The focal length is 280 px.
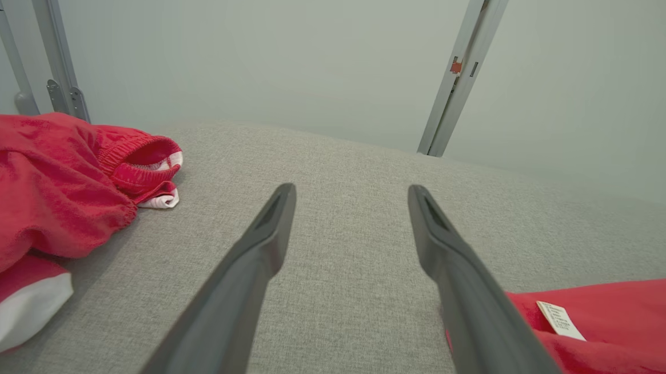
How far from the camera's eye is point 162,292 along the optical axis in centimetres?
20.1

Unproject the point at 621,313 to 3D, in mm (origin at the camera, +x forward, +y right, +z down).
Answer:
(227, 252, 112)

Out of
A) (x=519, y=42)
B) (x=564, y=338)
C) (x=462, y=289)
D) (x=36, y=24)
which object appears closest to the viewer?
(x=462, y=289)

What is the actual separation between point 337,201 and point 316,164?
80 millimetres

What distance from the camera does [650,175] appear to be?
756mm

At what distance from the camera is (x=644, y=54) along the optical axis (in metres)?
0.594

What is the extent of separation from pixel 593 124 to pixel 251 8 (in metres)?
0.920

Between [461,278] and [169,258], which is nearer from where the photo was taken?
[461,278]

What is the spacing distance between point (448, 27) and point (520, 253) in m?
0.554

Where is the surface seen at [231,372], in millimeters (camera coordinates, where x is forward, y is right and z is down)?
(60, -21, 39)

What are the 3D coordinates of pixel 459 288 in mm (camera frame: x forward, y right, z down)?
(69, 32, 25)

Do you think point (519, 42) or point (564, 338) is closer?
point (564, 338)

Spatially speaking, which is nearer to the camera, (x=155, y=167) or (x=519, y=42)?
(x=155, y=167)

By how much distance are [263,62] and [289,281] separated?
2.069ft

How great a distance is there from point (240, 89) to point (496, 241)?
69.1 centimetres

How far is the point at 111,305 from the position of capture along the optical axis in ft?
0.624

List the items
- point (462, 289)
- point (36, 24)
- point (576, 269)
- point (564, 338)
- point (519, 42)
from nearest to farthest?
point (462, 289), point (564, 338), point (576, 269), point (519, 42), point (36, 24)

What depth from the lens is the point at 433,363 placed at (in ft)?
0.620

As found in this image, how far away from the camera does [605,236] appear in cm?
34.1

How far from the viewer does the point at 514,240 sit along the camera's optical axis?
0.299m

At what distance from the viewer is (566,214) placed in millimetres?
369

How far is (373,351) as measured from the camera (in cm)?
19.1

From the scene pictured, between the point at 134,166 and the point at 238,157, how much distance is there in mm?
116
